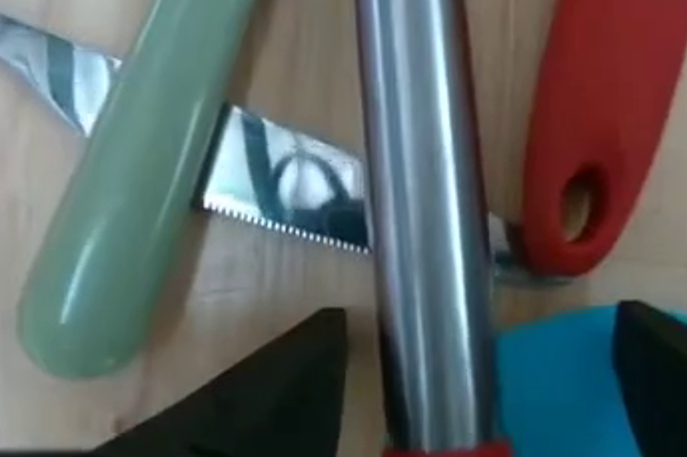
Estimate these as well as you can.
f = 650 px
To shift the view from the red handle near (x=616, y=56) toward the green handle near (x=166, y=140), should the camera pan left or right?
left
Would nudging the steel handle near (x=414, y=158) leftward in the camera's view give it more room from the green handle near (x=166, y=140)?
no
Would nudging the camera leftward bring the red handle near (x=616, y=56) closer to the middle of the view?
no
